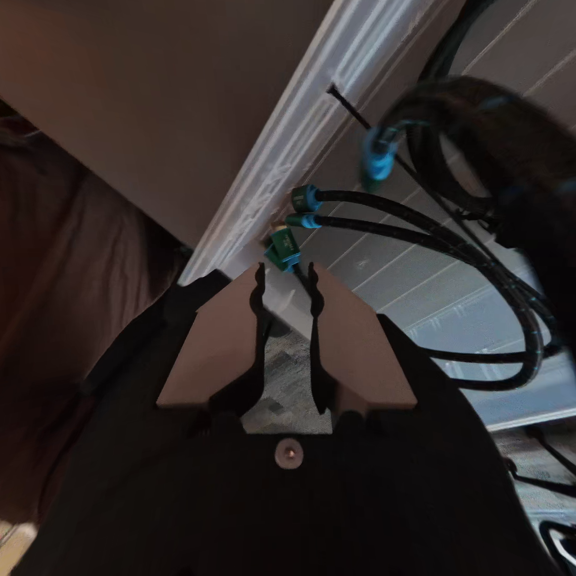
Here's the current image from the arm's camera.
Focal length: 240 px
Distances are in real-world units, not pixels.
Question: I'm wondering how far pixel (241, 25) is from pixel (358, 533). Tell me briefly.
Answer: Looks like 24.7 cm.

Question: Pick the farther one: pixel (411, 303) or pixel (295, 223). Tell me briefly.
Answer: Looks like pixel (411, 303).

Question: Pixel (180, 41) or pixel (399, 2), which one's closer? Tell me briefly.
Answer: Pixel (399, 2) is closer.

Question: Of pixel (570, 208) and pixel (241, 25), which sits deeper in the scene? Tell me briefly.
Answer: Pixel (241, 25) is the more distant one.

